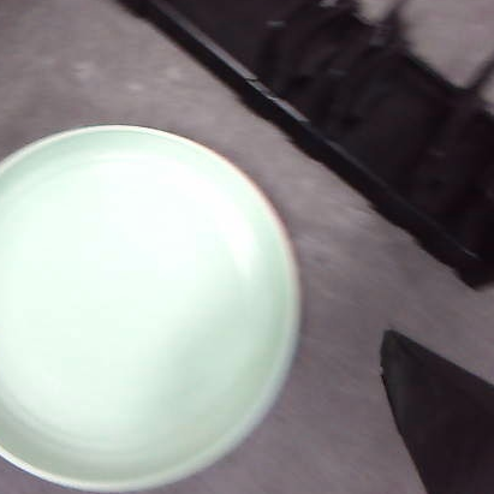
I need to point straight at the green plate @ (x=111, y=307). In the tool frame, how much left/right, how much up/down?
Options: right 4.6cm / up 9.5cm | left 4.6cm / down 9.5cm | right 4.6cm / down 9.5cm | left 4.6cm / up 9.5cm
left 4.6cm / down 9.5cm
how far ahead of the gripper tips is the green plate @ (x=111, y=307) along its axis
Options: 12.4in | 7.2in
7.2in
